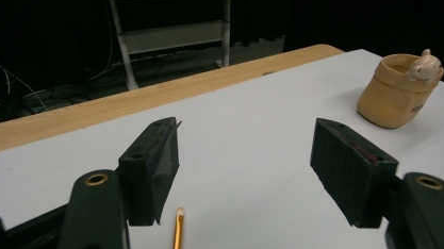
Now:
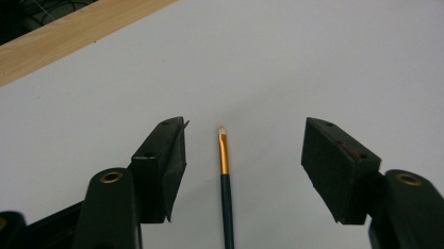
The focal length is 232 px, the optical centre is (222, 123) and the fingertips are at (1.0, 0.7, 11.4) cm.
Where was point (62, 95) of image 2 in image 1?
[35, 169]
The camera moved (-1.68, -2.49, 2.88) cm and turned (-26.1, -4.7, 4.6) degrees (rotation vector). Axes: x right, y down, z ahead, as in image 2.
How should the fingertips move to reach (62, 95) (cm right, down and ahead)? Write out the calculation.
Same point in image 1: (35, 169)
Lens distortion: small, but there's too little parallax to triangulate reliably
Estimated depth ~ 24.5 cm
Right of the camera ~ -17.1 cm
Down from the camera ~ -3.0 cm
From the fingertips = (right, down, depth) - fingertips = (-17.1, -3.0, 24.5) - (1.0, 0.7, 11.4) = (-18.1, -3.7, 13.1) cm
If I closed now, would that point be between the fingertips? no
